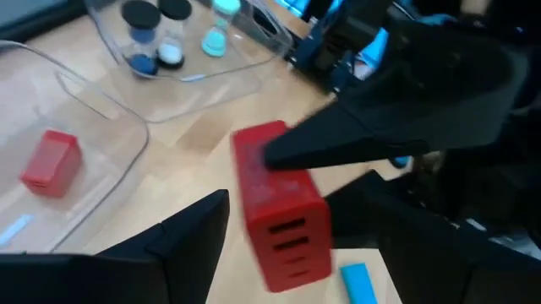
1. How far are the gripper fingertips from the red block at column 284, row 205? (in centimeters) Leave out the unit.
2.7
